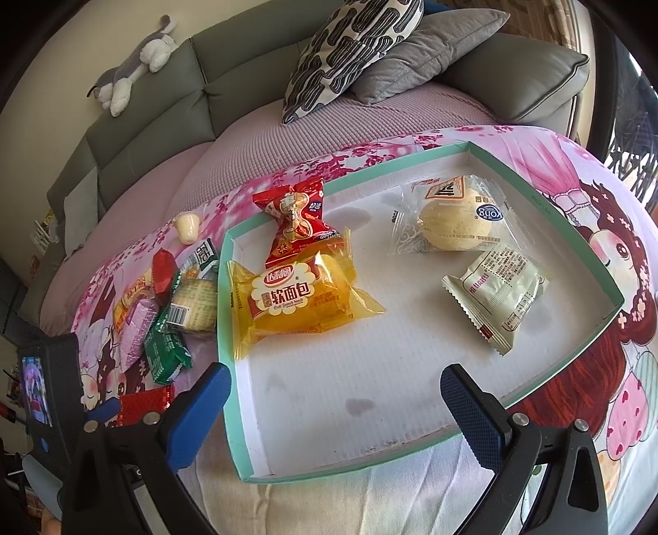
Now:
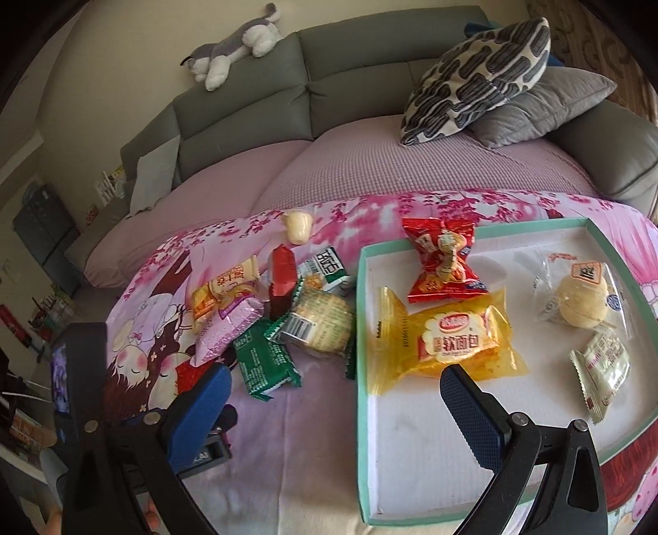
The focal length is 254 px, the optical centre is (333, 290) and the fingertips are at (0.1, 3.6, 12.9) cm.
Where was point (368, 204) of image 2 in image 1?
[246, 189]
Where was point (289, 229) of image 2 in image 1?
[179, 233]
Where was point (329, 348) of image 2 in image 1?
[202, 327]
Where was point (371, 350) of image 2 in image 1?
[232, 321]
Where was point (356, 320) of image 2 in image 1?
[217, 297]
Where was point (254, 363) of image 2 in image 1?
[155, 354]
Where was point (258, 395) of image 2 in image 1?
[162, 381]
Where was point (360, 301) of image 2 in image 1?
[221, 278]
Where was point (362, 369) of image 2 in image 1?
[225, 339]
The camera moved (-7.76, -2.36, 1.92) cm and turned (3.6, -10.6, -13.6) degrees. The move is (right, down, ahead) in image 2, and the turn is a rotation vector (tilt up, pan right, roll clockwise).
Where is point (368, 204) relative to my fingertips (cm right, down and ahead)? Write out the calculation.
In image 1: (246, 189)
Lens distortion: too large to triangulate
Depth by eye ≈ 34.2 cm
Right of the camera ≈ 5.0 cm
Down from the camera ≈ -12.2 cm
Offset = (right, down, depth) − fingertips = (5.0, -12.2, 34.2) − (0.1, 3.6, 12.9) = (4.9, -15.8, 21.3) cm
Is that point where the fingertips would close? no
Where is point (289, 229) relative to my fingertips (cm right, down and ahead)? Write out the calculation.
In image 1: (179, 233)
Lens distortion: too large to triangulate
Depth by eye ≈ 33.0 cm
Right of the camera ≈ -5.9 cm
Down from the camera ≈ -8.2 cm
Offset = (right, down, depth) − fingertips = (-5.9, -8.2, 33.0) − (0.1, 3.6, 12.9) = (-6.0, -11.8, 20.1) cm
Is that point where the fingertips would close? no
